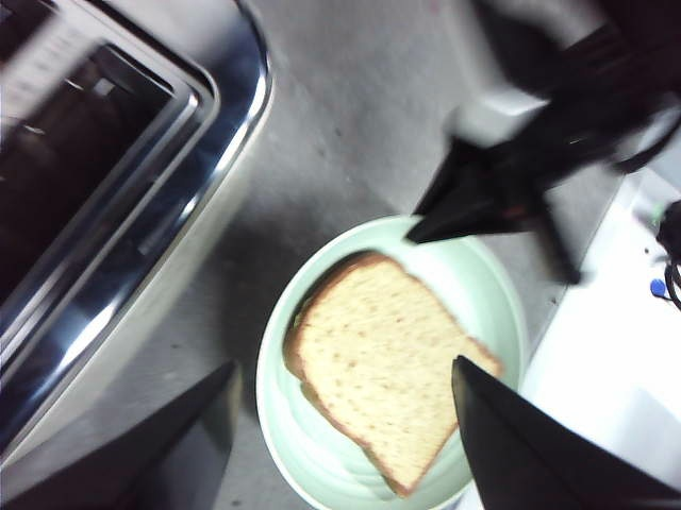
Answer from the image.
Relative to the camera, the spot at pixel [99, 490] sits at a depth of 7.0cm.
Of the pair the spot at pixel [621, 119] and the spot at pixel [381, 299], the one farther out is the spot at pixel [381, 299].
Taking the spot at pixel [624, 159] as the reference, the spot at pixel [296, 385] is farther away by 8.8cm.
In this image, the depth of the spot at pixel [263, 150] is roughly 39.6cm.
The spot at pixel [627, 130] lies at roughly 21.6cm from the camera.
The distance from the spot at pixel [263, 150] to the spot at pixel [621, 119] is 26.5cm.
